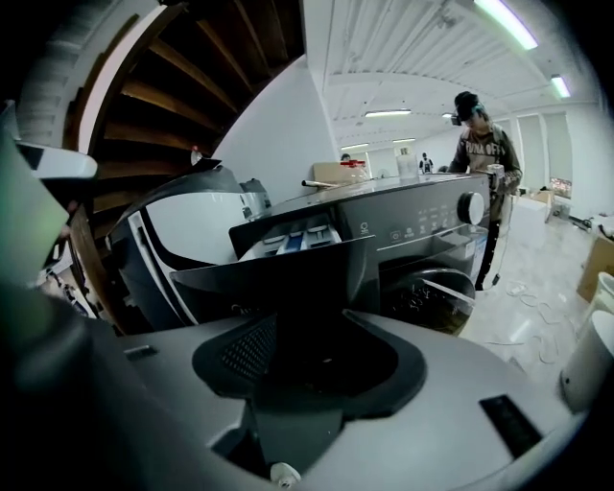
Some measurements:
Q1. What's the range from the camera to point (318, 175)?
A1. 144cm

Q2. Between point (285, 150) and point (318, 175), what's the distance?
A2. 47cm

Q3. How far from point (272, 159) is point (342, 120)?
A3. 312cm

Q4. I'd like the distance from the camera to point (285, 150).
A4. 141cm

